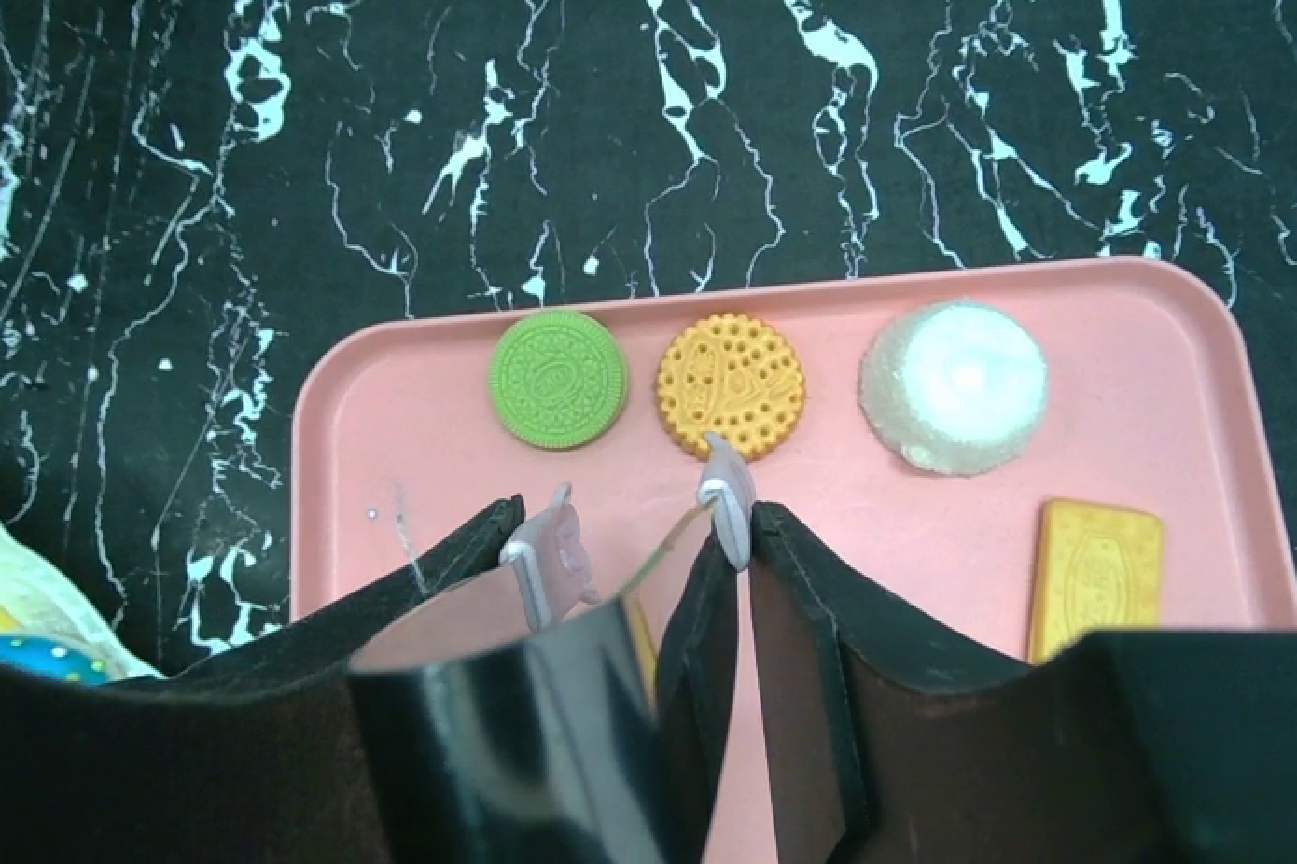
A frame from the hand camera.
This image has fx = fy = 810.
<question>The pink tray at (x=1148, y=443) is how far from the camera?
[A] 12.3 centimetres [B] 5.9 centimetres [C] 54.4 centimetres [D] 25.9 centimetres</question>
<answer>D</answer>
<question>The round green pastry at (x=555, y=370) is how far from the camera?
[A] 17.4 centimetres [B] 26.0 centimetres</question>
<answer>B</answer>
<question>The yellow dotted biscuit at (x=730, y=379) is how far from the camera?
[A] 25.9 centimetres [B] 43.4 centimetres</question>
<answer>A</answer>
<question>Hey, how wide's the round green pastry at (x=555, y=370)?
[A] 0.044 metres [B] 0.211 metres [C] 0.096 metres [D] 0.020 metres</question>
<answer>A</answer>
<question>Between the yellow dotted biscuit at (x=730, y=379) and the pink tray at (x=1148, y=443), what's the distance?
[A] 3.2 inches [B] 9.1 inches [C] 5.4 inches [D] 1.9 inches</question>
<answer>C</answer>
